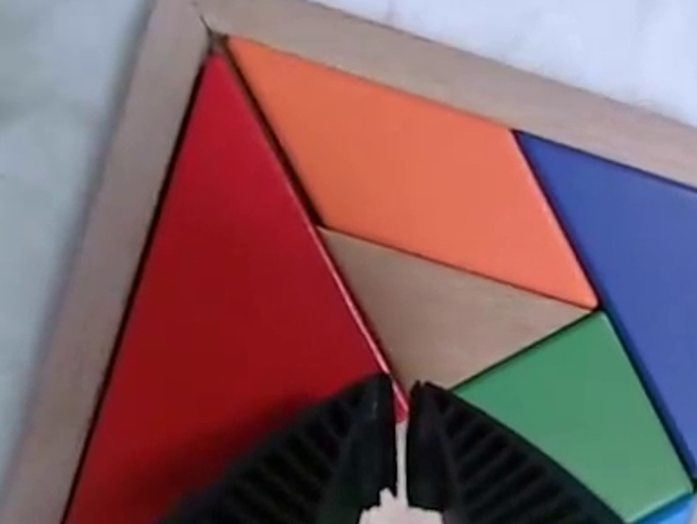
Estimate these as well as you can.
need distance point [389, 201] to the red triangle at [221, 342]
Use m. 0.036 meters
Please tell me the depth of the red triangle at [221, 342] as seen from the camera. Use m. 0.138 meters
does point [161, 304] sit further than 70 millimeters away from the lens Yes
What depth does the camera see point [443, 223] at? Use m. 0.136 meters
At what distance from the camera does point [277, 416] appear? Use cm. 13.7 centimeters
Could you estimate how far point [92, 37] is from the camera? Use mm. 148 millimeters
